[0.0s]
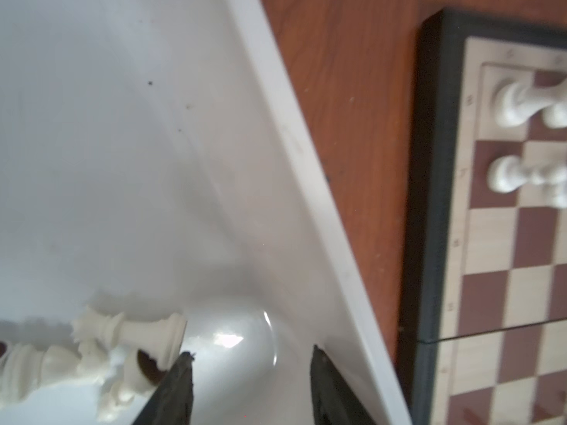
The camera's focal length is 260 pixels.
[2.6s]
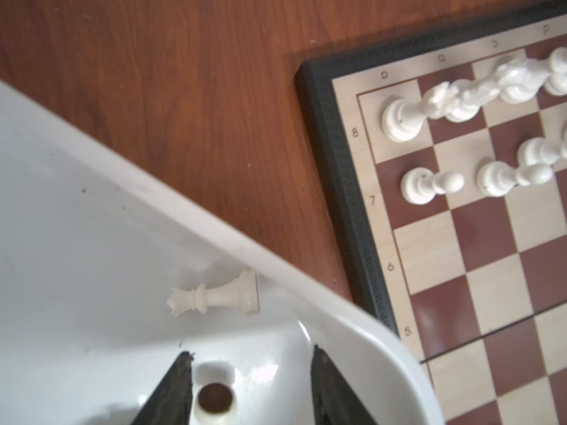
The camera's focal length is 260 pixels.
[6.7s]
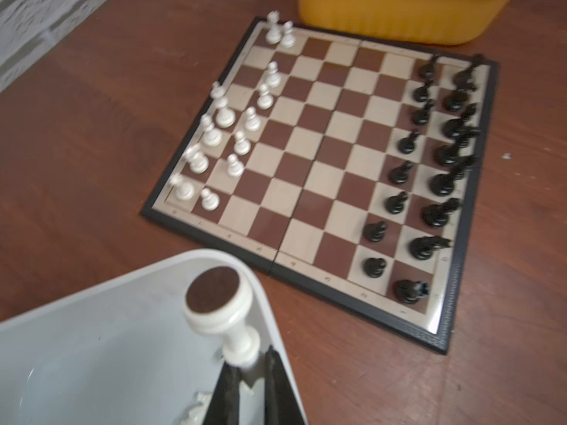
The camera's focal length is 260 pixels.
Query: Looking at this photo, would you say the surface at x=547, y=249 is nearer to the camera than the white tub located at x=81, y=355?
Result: nope
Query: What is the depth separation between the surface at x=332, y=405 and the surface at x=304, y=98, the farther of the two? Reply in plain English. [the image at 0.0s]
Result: Depth-wise, the surface at x=304, y=98 exceeds the surface at x=332, y=405 by 0.051 metres.
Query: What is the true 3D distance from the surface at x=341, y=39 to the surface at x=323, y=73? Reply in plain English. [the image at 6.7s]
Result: The surface at x=341, y=39 and the surface at x=323, y=73 are 0.056 metres apart.
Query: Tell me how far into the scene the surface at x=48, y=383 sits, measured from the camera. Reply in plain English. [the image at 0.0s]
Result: Along the camera's viewing axis, the surface at x=48, y=383 is 0.099 metres out.
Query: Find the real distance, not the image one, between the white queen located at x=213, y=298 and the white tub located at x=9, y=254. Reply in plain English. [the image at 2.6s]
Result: Measured in 3D, the distance from the white queen located at x=213, y=298 to the white tub located at x=9, y=254 is 0.098 metres.
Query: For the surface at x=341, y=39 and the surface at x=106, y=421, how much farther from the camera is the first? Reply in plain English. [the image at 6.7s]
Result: The surface at x=341, y=39 sits deeper in the scene than the surface at x=106, y=421, by 0.134 metres.
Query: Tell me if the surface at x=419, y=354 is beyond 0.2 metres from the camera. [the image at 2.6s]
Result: nope
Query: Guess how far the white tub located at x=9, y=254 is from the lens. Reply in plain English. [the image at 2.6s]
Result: The distance from the camera to the white tub located at x=9, y=254 comes out to 0.106 metres.
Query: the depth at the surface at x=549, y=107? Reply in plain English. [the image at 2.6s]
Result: The surface at x=549, y=107 appears at a camera distance of 0.153 metres.
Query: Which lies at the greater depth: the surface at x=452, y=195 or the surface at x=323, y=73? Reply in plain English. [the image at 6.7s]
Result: Ranking the surface at x=452, y=195 and the surface at x=323, y=73 by depth, the farther comes out as the surface at x=323, y=73.
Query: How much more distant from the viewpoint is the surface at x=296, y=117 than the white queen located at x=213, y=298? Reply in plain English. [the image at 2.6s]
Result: The surface at x=296, y=117 is more remote from the camera than the white queen located at x=213, y=298 by 0.025 metres.
